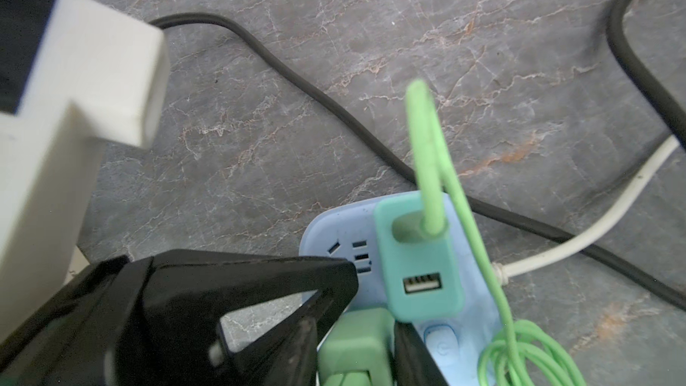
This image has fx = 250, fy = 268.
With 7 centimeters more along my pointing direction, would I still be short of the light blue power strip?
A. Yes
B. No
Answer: B
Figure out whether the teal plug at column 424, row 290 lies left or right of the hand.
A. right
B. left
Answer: A
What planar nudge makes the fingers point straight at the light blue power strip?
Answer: left by 1.0 centimeters; up by 0.4 centimeters
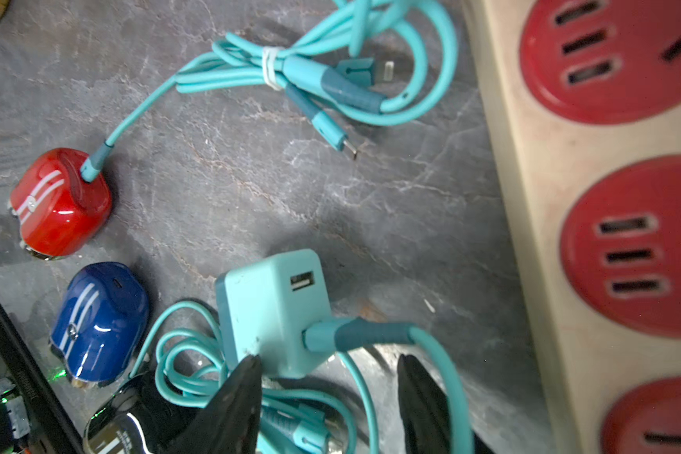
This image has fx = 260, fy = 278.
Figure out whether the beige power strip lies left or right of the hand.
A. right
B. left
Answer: A
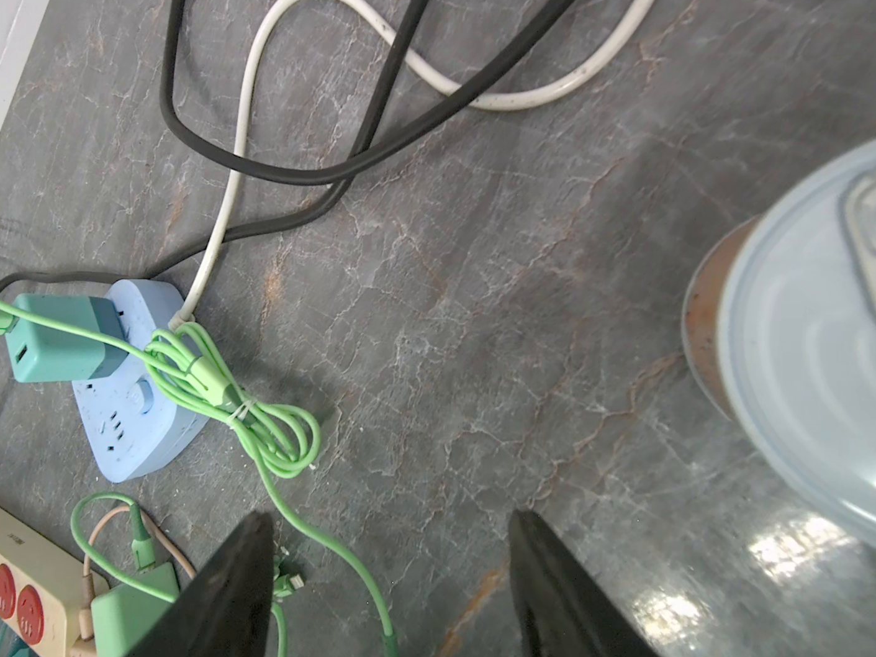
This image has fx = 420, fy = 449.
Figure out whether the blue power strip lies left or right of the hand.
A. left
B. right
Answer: A
